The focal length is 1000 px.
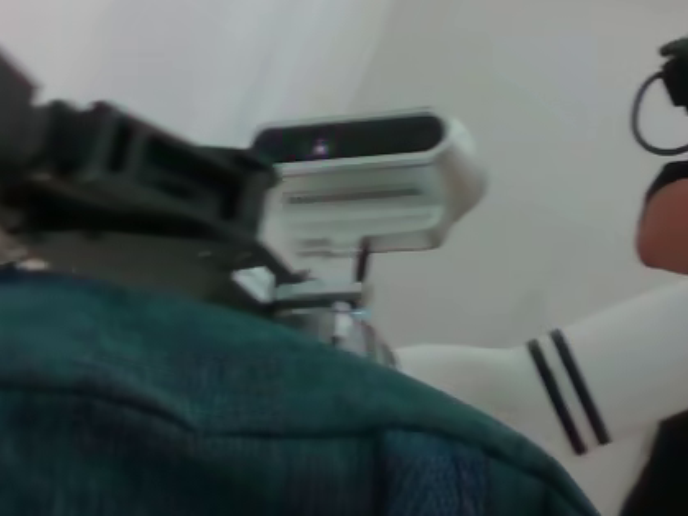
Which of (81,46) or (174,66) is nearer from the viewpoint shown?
(81,46)

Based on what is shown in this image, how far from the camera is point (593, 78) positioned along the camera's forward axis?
61.09 inches

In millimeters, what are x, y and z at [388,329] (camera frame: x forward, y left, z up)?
(1547, -69, -111)

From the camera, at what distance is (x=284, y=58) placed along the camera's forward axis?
1226 mm

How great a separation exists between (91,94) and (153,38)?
0.313 ft

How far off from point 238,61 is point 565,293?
69.4 centimetres

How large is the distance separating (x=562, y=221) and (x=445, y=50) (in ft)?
1.067

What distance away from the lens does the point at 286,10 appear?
1.168 metres

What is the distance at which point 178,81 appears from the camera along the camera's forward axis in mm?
973

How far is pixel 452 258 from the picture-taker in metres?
1.548

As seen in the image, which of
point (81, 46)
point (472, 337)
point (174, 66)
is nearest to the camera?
point (81, 46)

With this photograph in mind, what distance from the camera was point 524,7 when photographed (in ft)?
5.120

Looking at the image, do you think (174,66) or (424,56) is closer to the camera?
(174,66)

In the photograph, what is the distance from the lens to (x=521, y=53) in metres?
1.558

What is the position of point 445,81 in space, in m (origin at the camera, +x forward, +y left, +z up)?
(1.561, -0.160, 0.278)

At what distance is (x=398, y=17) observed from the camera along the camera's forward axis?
157.0 cm

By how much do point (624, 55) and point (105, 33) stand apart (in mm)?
980

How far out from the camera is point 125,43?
84.7 cm

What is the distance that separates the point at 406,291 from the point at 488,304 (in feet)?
0.422

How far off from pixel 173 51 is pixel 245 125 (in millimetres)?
257

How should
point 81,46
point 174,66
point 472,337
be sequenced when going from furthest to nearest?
point 472,337 > point 174,66 > point 81,46

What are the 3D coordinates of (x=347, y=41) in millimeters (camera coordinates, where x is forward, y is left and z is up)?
(1439, -5, 313)

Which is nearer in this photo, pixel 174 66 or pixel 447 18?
pixel 174 66
